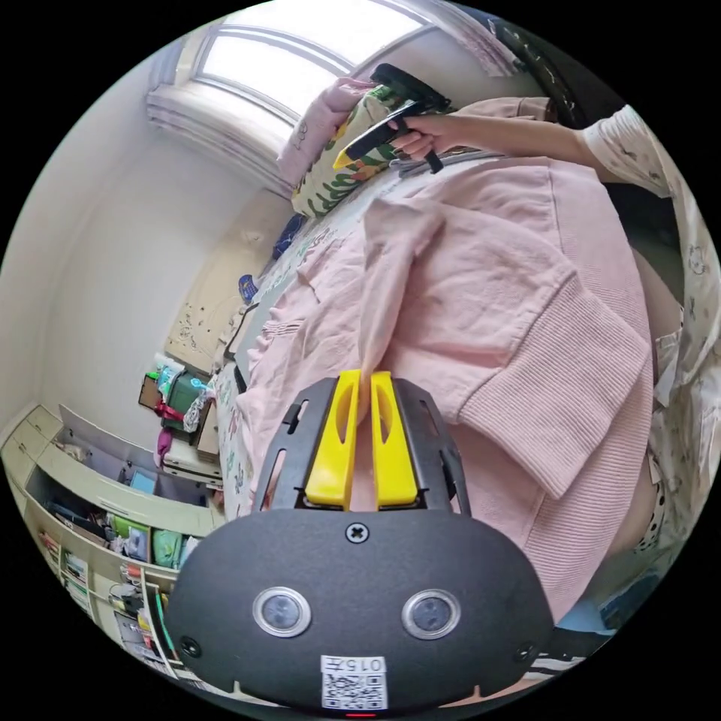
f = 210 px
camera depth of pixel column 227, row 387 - 138 centimetres
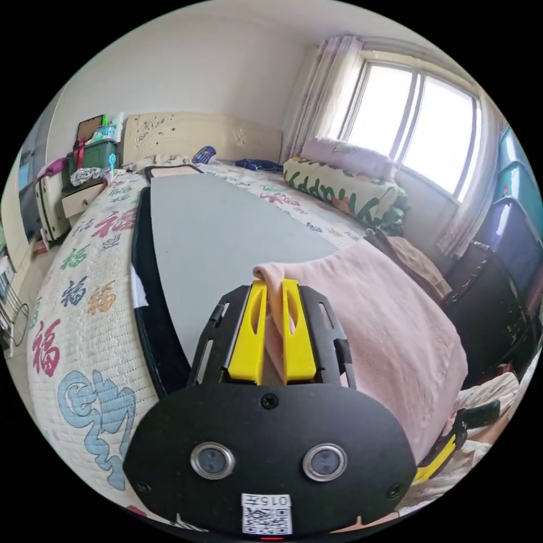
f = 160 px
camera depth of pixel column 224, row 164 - 181 centimetres
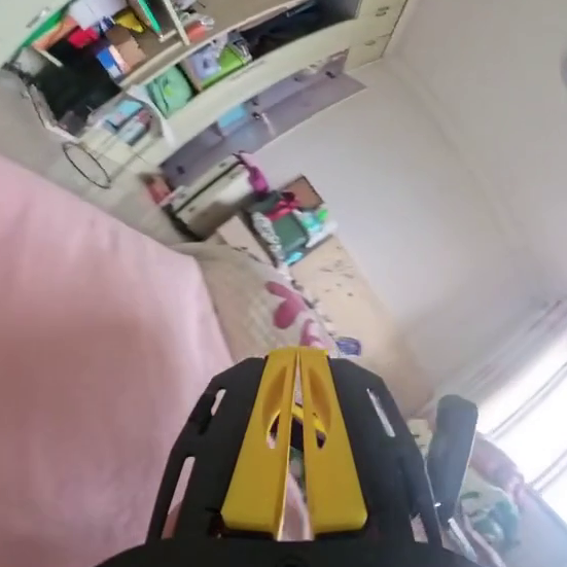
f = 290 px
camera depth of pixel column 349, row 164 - 338 centimetres
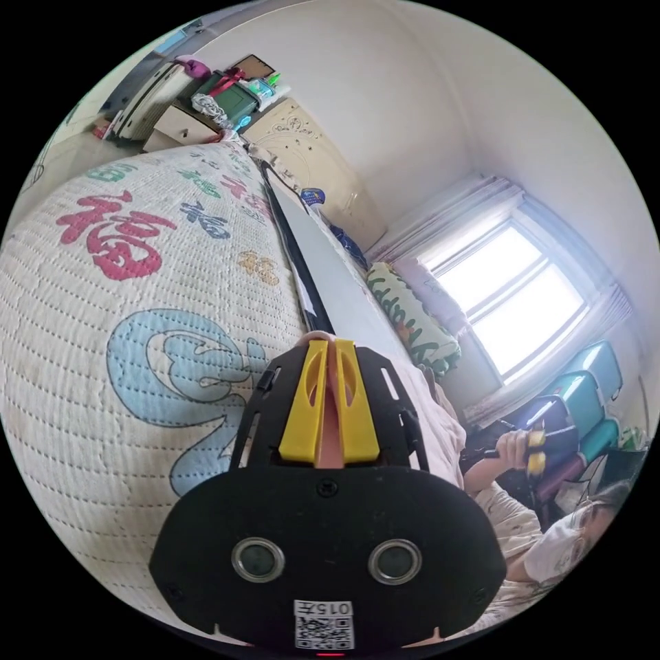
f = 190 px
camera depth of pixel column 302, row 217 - 103 centimetres
